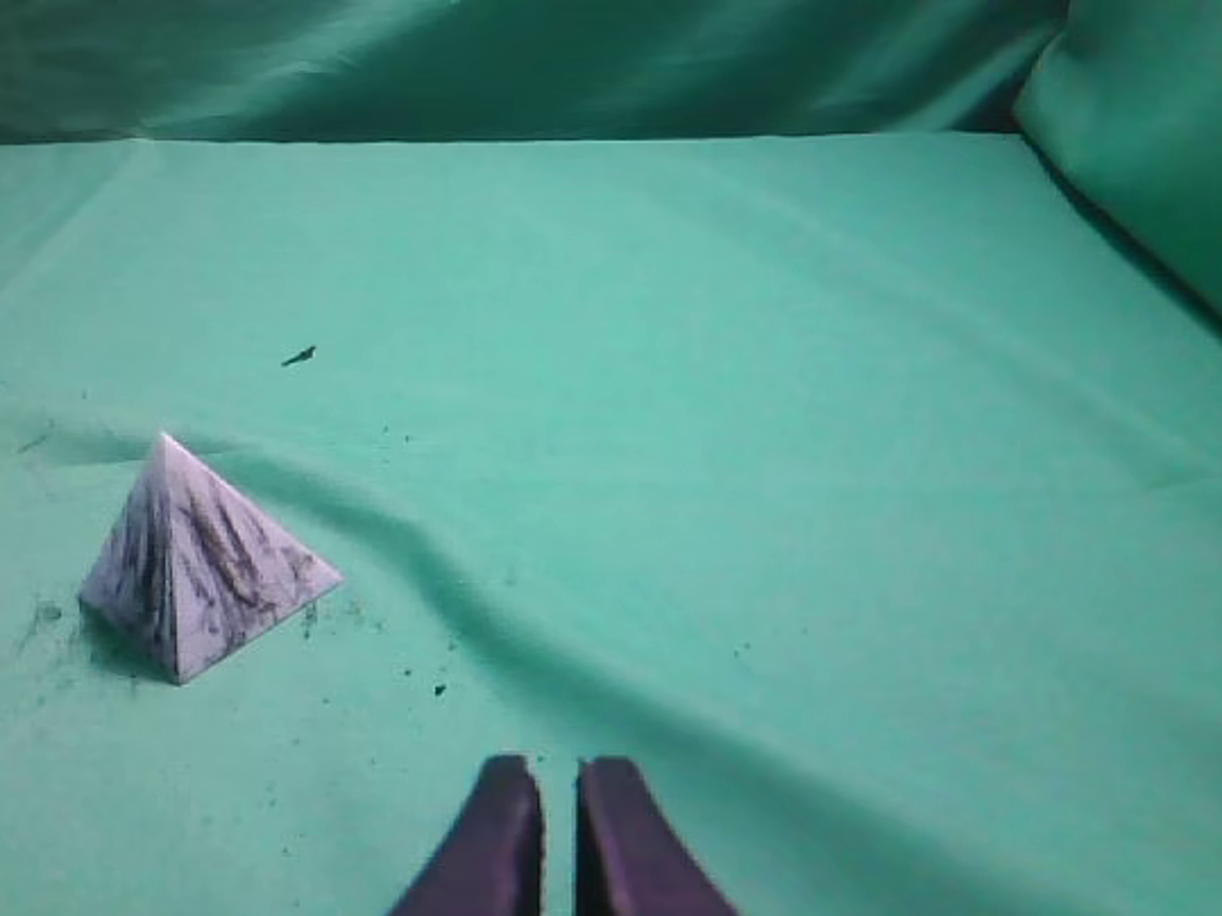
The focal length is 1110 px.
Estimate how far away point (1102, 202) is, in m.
0.558
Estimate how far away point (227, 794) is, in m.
0.288
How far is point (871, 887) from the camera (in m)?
0.259
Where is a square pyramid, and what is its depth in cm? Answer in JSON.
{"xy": [200, 561], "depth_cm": 32.8}
